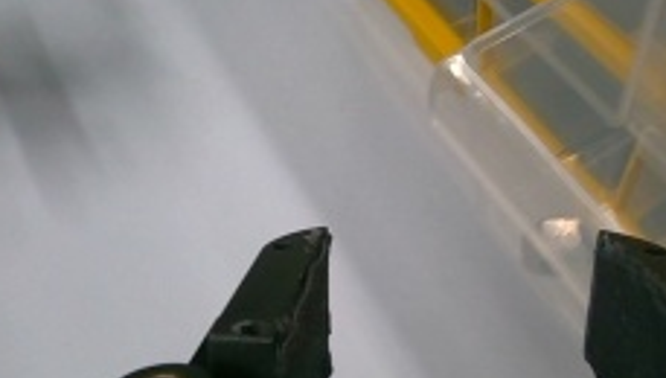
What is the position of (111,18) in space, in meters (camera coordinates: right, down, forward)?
(-0.163, -0.126, 0.500)

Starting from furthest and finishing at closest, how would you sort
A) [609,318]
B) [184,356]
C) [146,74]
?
1. [146,74]
2. [184,356]
3. [609,318]

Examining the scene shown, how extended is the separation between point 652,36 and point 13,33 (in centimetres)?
47.0

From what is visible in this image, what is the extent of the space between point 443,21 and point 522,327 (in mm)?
200

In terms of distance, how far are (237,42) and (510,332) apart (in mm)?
279

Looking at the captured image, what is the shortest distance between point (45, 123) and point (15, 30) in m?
0.10

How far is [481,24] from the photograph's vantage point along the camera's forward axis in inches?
13.77

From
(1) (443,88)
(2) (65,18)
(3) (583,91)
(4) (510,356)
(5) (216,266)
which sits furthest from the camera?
(2) (65,18)

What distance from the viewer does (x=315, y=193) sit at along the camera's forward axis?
0.38 metres

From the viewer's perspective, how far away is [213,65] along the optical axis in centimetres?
45.4

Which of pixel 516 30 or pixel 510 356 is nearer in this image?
pixel 516 30

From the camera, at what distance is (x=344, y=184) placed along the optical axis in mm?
380

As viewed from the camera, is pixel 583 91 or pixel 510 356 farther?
pixel 510 356

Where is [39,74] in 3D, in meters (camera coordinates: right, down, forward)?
(-0.207, -0.081, 0.480)

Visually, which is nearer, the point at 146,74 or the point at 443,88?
the point at 443,88

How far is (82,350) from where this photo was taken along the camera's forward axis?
0.35 m

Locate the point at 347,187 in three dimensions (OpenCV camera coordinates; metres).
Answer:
(0.010, 0.000, 0.378)

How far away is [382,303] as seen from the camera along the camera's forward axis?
1.095 ft

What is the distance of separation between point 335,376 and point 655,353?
0.841 ft

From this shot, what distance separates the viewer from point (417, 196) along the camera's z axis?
0.36 meters

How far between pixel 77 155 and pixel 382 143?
20.0 centimetres

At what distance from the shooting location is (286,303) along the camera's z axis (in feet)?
0.26

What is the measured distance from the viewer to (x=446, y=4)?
1.269ft
